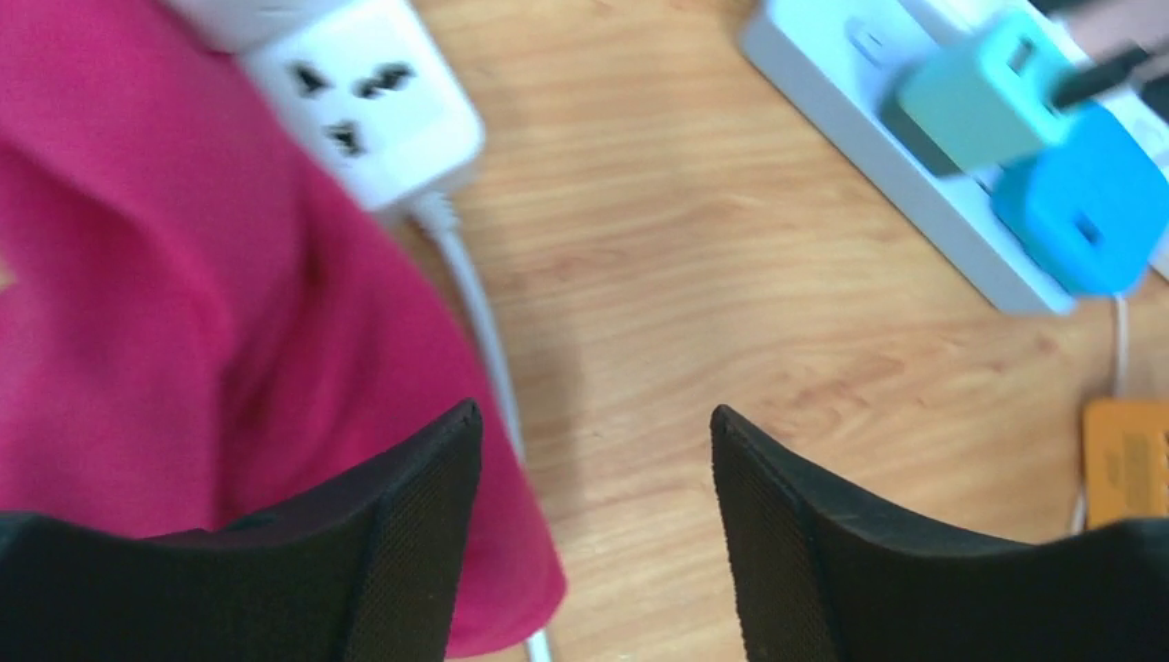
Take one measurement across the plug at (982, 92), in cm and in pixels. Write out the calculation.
Real size ≈ 4.2 cm
Edges: (954, 46), (1022, 156)
Apparent size = sqrt((1022 - 954)^2 + (156 - 46)^2) = 129 px
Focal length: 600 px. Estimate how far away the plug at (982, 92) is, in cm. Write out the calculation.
Depth = focal length * real size / apparent size = 600 * 4.2 / 129 = 19.5 cm
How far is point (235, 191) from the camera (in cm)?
11.8
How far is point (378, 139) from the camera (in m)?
0.169
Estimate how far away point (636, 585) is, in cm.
22.1
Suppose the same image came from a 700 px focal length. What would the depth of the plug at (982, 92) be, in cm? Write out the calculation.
Depth = focal length * real size / apparent size = 700 * 4.2 / 129 = 22.8 cm
